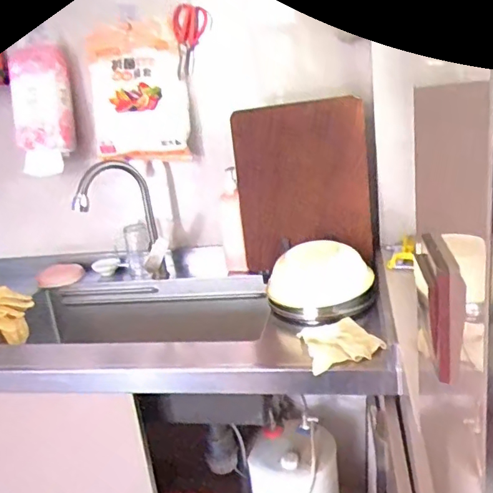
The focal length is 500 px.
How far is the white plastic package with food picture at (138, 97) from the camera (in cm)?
135.4
